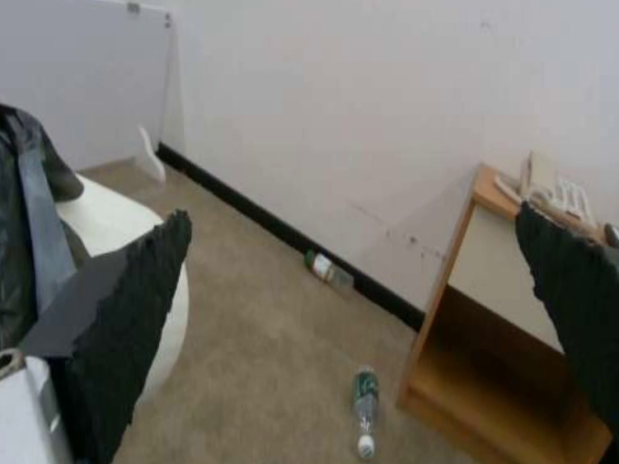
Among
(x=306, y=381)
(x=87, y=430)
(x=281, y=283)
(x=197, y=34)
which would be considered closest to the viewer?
(x=87, y=430)

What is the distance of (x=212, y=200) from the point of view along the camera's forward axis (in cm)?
143.7

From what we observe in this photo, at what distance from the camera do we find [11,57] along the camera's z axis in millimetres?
993

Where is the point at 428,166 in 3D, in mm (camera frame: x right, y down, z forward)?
(339, -139, 1133)

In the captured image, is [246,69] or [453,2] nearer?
[453,2]

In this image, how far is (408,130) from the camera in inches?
44.79

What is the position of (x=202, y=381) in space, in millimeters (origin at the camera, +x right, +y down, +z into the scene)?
(-224, 235, 855)

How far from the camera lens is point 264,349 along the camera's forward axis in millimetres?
981

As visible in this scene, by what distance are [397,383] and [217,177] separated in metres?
0.837

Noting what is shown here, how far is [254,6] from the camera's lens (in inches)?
49.84

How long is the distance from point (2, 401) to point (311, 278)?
3.951 feet

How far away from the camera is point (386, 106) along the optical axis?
115.0 centimetres

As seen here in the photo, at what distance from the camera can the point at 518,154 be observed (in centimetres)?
102.3

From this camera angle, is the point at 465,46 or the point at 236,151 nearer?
the point at 465,46

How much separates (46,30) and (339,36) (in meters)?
0.773

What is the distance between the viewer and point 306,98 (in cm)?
125.4

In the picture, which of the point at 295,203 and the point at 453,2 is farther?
the point at 295,203

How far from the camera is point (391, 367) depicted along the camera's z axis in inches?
42.06

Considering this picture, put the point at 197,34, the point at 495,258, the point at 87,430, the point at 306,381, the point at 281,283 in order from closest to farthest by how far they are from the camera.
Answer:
1. the point at 87,430
2. the point at 495,258
3. the point at 306,381
4. the point at 281,283
5. the point at 197,34

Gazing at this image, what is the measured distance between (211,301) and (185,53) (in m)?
0.730

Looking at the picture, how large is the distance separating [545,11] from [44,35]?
1246mm

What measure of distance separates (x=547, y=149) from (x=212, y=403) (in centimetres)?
91.6

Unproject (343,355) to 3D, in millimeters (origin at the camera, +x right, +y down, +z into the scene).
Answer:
(89, 241, 1047)
